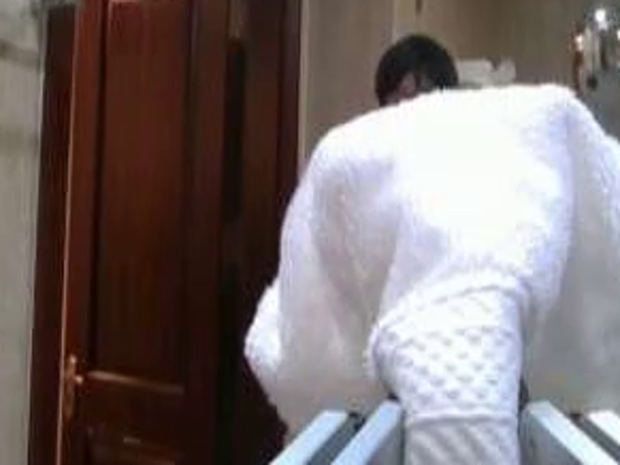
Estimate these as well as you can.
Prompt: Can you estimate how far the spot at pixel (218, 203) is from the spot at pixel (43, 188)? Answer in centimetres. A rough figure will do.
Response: It's about 71 centimetres.

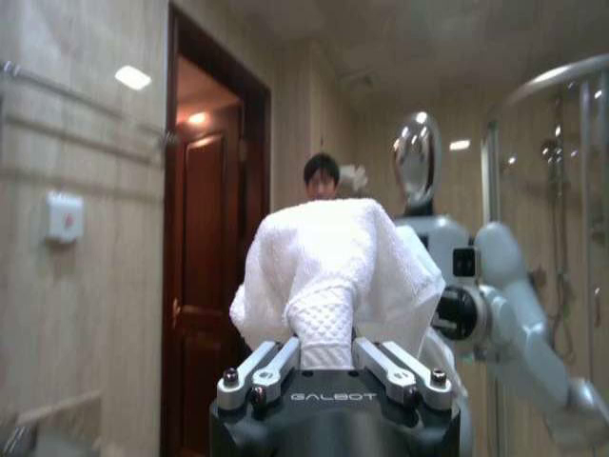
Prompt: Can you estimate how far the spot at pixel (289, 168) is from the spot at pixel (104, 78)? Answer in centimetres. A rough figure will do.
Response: It's about 108 centimetres.

